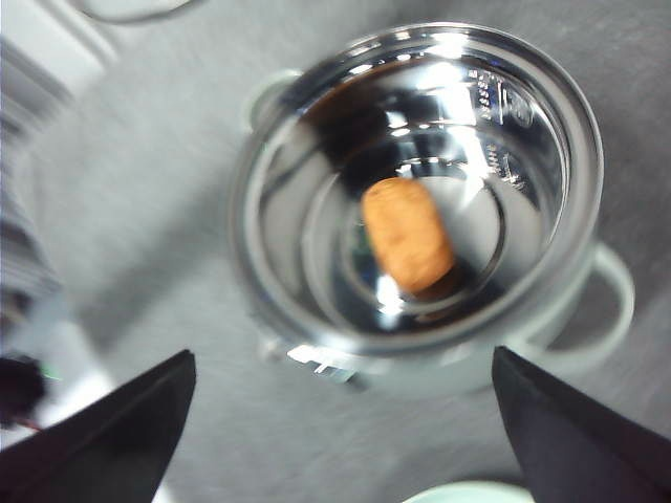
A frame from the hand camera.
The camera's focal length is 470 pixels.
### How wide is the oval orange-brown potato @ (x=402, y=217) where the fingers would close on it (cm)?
Probably around 5.0 centimetres.

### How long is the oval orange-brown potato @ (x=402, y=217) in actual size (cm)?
Best guess, 8.5 centimetres.

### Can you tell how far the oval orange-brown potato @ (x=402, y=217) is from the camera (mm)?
It's roughly 322 millimetres from the lens.

